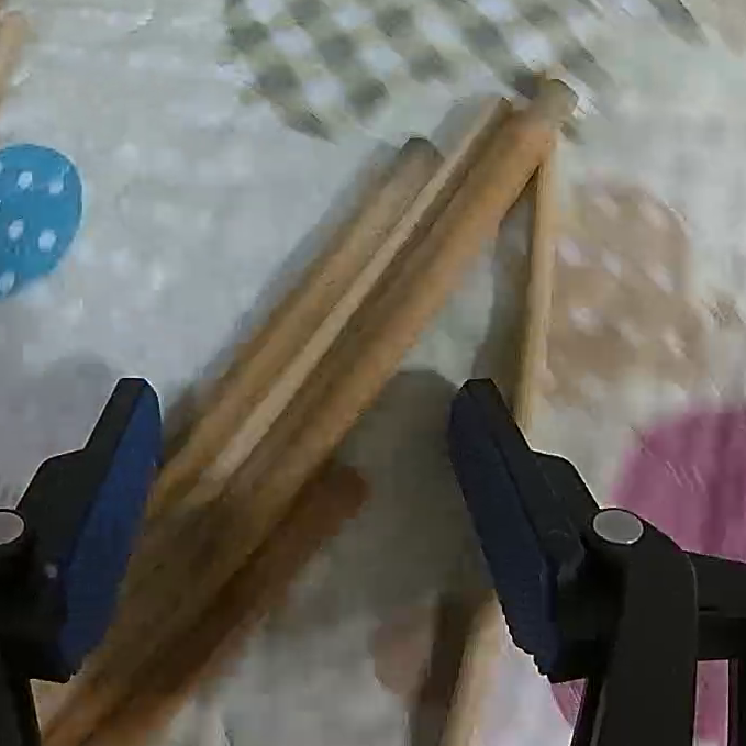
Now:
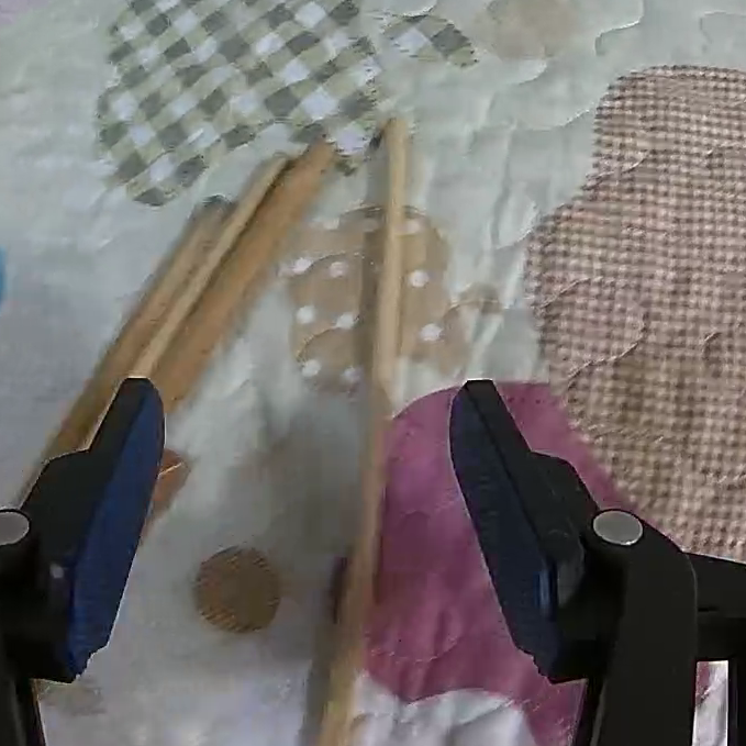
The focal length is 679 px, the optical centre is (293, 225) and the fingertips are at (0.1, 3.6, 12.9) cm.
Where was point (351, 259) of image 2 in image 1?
[587, 243]
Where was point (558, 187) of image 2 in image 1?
out of view
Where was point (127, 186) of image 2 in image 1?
[273, 105]
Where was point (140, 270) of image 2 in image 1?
[295, 218]
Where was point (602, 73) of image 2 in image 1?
out of view
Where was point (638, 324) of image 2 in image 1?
out of view
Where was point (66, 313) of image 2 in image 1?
[178, 263]
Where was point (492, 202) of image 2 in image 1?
[729, 203]
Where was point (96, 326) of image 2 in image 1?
[228, 287]
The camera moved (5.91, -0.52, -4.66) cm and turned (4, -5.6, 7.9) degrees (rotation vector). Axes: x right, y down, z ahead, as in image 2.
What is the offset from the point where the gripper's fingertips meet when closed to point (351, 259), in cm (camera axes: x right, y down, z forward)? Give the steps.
Match in image 1: (587, 243)
Lens distortion: significant, but it mostly cancels in the depth
Without the rotation = (587, 243) rotated by (-4, 5.6, -7.9) degrees = (673, 245)
Shift in x = 673 - 351 = 322 px
Pixels from centre = 673 - 293 = 380 px
Depth = (focal length × move right - pixels from centre × move ahead) / shift = (679 × 5.91 - 380 × (-4.66)) / 322 = (4012.89 - (-1770.8)) / 322 = 5783.69 / 322 = 18.0 cm
Right of the camera = (x - centre x) × depth / focal length = (351 - 293) × 18.0 / 679 = 1.5 cm
Down from the camera = (y - centre y) × depth / focal length = (259 - 225) × 18.0 / 679 = 0.9 cm
Offset = (right, down, depth) - fingertips = (1.5, 0.9, 18.0) - (0.1, 3.6, 12.9) = (1.4, -2.7, 5.1) cm
Between the fingers? no
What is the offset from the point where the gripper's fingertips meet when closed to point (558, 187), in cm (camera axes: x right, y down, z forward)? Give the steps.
Match in image 1: out of view, so can't triangulate
Estimated depth ≈ 16.3 cm
Right of the camera ≈ 6.7 cm
Down from the camera ≈ -1.0 cm
Offset = (right, down, depth) - fingertips = (6.7, -1.0, 16.3) - (0.1, 3.6, 12.9) = (6.6, -4.6, 3.4) cm
Between the fingers? no
